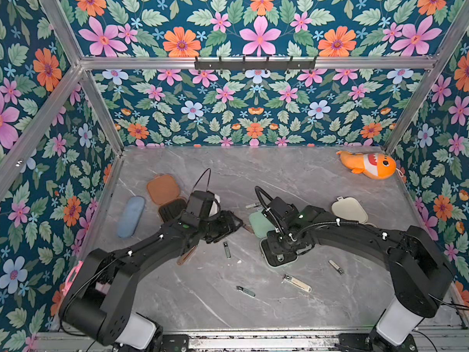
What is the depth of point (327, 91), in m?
1.067
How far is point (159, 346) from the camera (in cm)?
68.4
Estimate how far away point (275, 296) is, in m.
0.846
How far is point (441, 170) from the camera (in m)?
0.958
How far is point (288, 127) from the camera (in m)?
1.191
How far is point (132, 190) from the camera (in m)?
1.091
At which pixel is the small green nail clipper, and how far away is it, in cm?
(246, 291), 85.1 cm
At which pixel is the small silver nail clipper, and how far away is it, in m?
(336, 267), 0.892 m
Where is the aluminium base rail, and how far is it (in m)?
(45, 349), 0.769 m
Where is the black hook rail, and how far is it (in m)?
(243, 65), 0.940 m
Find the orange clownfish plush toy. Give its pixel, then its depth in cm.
(374, 164), 105.7 cm
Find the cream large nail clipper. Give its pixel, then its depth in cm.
(289, 279), 86.7 cm
